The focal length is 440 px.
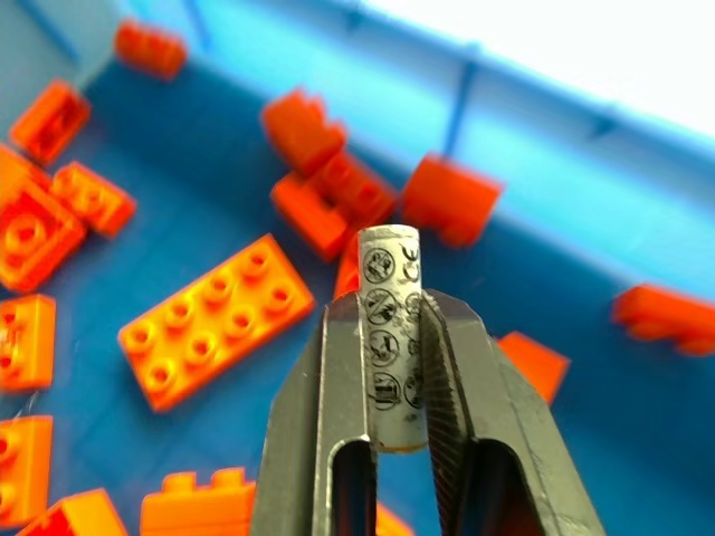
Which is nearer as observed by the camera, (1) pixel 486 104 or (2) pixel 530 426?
(2) pixel 530 426

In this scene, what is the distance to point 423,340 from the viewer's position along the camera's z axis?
90mm

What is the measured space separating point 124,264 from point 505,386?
6.45 inches

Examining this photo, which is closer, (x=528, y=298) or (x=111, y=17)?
(x=528, y=298)

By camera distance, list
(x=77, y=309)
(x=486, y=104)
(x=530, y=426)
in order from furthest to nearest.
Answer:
(x=77, y=309), (x=486, y=104), (x=530, y=426)

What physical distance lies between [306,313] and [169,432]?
63mm

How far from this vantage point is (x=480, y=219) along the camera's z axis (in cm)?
15.9

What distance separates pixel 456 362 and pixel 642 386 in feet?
0.39

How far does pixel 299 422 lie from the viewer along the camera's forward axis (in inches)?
2.46

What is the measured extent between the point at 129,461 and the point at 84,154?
0.14 meters

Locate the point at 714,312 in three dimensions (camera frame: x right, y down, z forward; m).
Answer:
(0.117, 0.014, 0.141)

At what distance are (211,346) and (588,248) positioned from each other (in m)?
0.14

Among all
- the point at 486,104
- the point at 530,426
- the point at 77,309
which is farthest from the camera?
the point at 77,309

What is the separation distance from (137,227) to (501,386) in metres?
0.17

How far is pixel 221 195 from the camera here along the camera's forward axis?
186mm

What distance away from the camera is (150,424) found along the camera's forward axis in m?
0.15

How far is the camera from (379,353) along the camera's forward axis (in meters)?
0.09

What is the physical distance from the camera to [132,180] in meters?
0.19

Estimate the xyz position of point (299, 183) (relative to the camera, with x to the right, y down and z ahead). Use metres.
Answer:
(-0.020, -0.034, 0.175)

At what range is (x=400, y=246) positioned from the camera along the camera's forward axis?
3.84 inches

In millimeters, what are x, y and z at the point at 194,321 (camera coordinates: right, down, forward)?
(-56, 19, 156)

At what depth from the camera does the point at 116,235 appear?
0.605ft

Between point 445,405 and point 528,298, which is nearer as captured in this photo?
point 445,405
